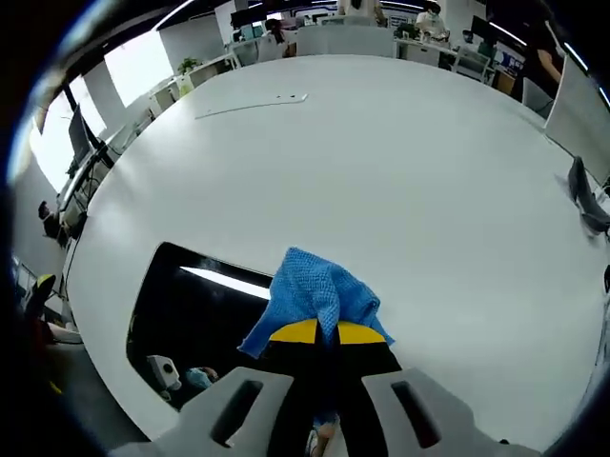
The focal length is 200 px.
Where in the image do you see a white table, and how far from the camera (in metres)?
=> (381, 171), 0.204 meters
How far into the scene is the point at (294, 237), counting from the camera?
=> roughly 0.174 meters
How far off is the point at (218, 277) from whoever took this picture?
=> roughly 0.156 meters
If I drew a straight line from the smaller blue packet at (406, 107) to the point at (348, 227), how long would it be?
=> smaller blue packet not visible
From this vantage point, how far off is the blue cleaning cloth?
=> roughly 0.111 meters
